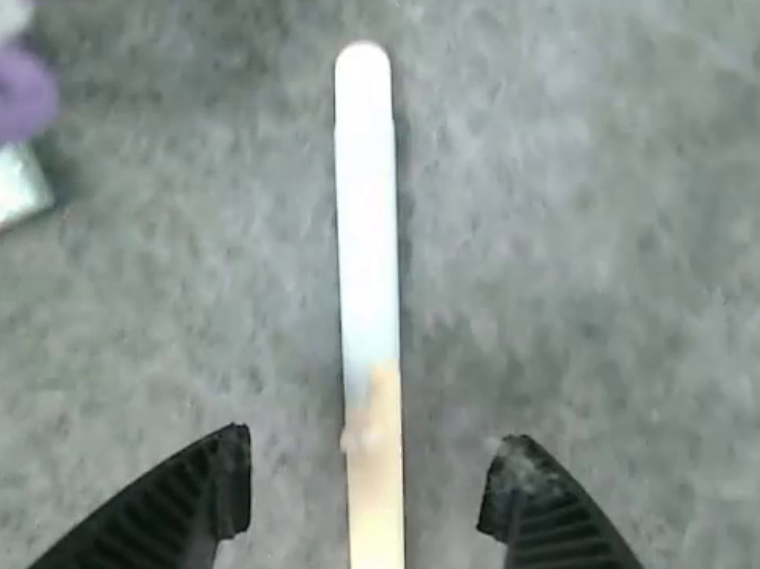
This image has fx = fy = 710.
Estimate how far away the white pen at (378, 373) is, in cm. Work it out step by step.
Actual span ≈ 1.2 cm
Endpoints: (343, 374), (400, 373)
Span in pixels = √((400 - 343)² + (374 - 373)²) = 57 px
Distance = focal length · actual span / span in pixels = 710 · 1.2 / 57 = 14.9 cm
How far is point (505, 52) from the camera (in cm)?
15.0
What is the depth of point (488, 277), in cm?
15.7
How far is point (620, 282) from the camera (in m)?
0.159
